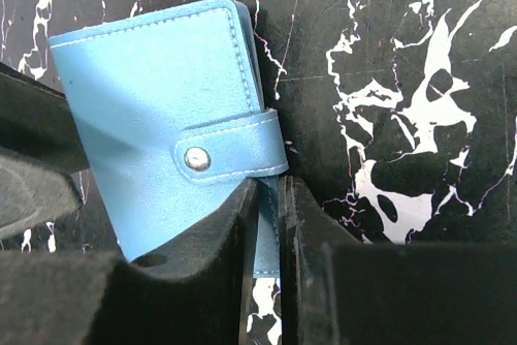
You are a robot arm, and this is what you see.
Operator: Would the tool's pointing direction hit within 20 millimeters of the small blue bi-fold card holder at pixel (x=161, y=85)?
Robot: No.
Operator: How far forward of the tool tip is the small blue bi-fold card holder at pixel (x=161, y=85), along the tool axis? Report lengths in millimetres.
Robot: 23
